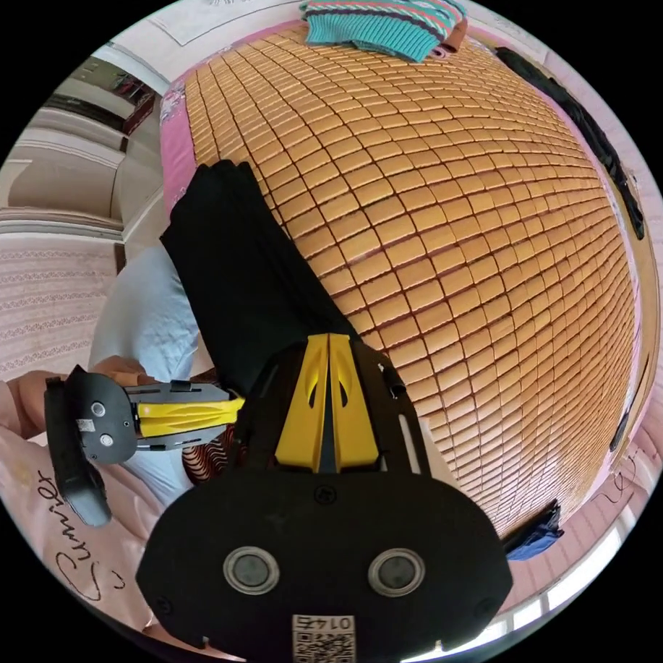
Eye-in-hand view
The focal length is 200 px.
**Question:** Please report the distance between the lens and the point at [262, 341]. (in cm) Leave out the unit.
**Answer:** 18.6

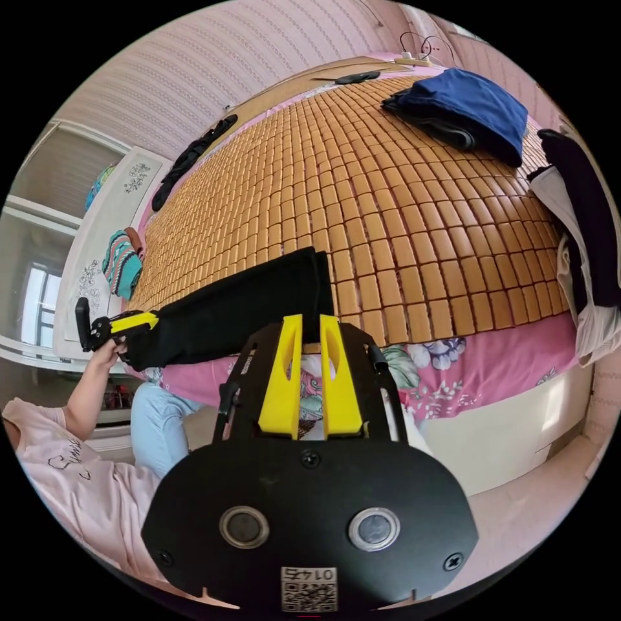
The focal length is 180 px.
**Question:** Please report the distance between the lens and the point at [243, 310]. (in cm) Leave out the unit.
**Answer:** 23.2

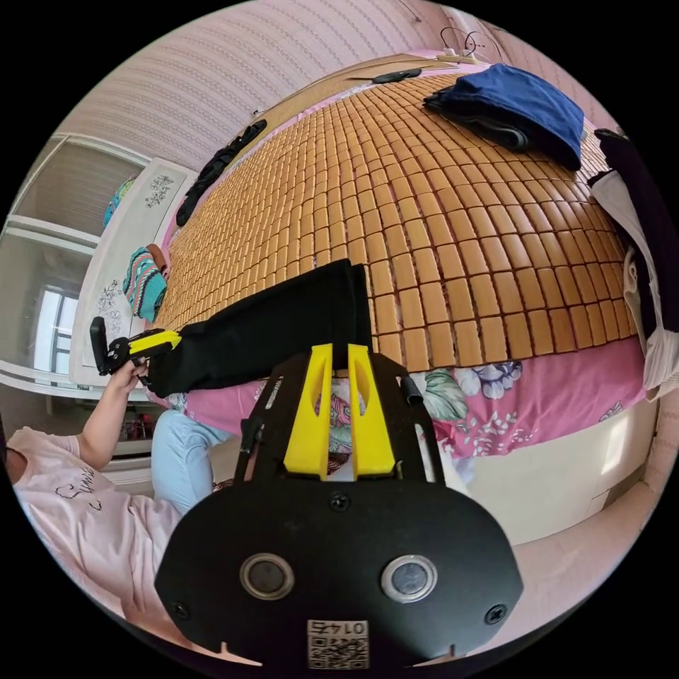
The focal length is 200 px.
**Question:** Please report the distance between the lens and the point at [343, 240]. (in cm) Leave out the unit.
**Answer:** 20.3

